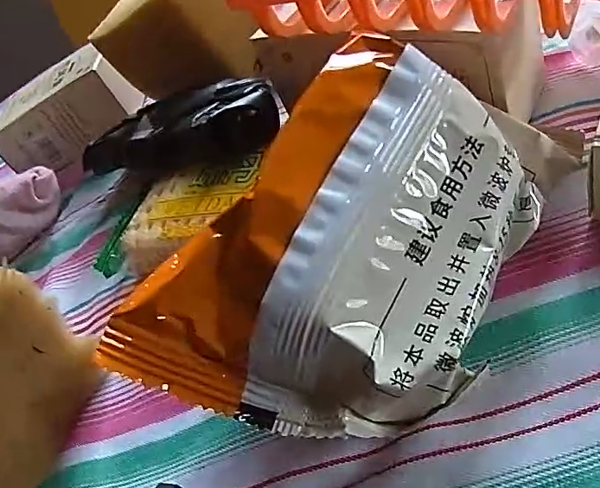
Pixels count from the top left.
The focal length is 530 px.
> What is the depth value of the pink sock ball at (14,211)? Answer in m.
roughly 0.260 metres
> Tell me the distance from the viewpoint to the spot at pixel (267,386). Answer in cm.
roughly 11.5 centimetres
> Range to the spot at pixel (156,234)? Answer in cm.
roughly 19.4 centimetres
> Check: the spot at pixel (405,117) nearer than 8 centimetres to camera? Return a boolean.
false
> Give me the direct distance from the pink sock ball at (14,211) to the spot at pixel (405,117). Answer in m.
roughly 0.231 metres
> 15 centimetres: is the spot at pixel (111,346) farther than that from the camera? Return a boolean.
false
